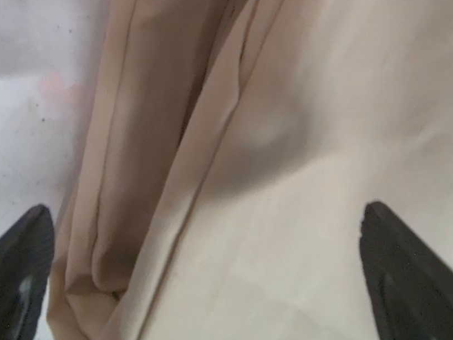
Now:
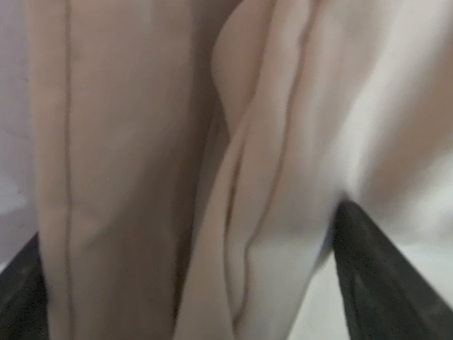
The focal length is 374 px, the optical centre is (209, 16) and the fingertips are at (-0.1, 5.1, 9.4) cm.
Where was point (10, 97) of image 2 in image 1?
out of view
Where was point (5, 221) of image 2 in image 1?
[74, 35]
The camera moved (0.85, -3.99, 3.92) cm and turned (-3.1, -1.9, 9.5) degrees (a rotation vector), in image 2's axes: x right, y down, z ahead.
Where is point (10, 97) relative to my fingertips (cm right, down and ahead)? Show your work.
Match in image 1: out of view, so can't triangulate
Estimated depth ≈ 8.6 cm
Right of the camera = (x - centre x) · depth / focal length = (10 - 209) · 8.6 / 374 = -4.6 cm
Down from the camera = (y - centre y) · depth / focal length = (97 - 16) · 8.6 / 374 = 1.9 cm
Offset = (right, down, depth) - fingertips = (-4.6, 1.9, 8.6) - (-0.1, 5.1, 9.4) = (-4.5, -3.2, -0.8) cm
Would the fingertips close on that exact spot? no
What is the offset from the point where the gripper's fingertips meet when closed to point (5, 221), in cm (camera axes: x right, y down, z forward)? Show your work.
Match in image 1: (74, 35)
Lens distortion: small
With the camera's turn undone = (74, 35) rotated by (3.1, 1.9, -9.5) degrees = (91, 35)
Parallax in y = 35 - 221 = -186 px
Pixels from centre = 35 - 16 = 19 px
Depth = (focal length · move down - pixels from centre · move ahead) / parallax = (374 · (-3.99) - 19 · 3.92) / (-186) = (-1492.26 - 74.48) / (-186) = -1566.74 / (-186) = 8.4 cm
Right of the camera ≈ -4.6 cm
Down from the camera ≈ 4.3 cm
Offset = (right, down, depth) - fingertips = (-4.6, 4.3, 8.4) - (-0.1, 5.1, 9.4) = (-4.5, -0.8, -1.0) cm
Would the fingertips close on that exact spot? maybe
